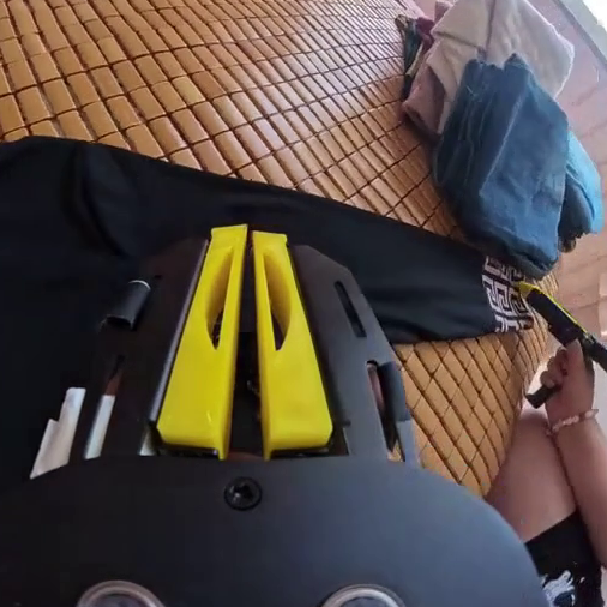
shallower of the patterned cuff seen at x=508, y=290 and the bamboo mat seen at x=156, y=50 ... the bamboo mat
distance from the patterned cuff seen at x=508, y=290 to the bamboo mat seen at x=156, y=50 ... 21.5 in
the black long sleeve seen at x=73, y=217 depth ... 7.6 in
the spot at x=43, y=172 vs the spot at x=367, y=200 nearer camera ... the spot at x=43, y=172
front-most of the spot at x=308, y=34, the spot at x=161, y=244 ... the spot at x=161, y=244
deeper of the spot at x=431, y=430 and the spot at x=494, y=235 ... the spot at x=494, y=235
